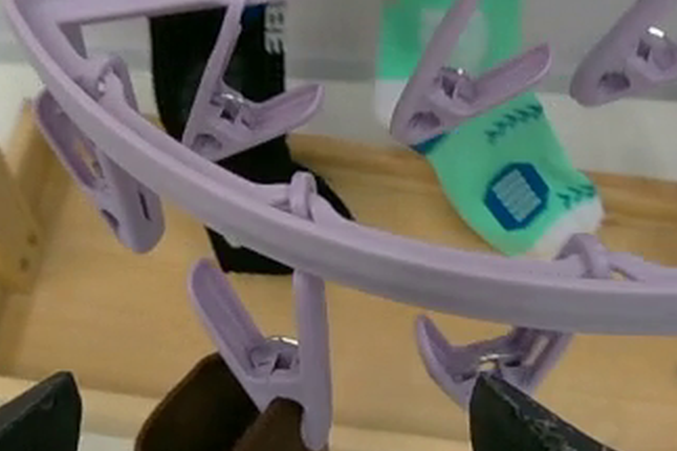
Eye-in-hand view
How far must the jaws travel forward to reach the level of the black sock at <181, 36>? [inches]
About 12in along the axis.
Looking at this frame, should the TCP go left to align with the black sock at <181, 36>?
Yes.
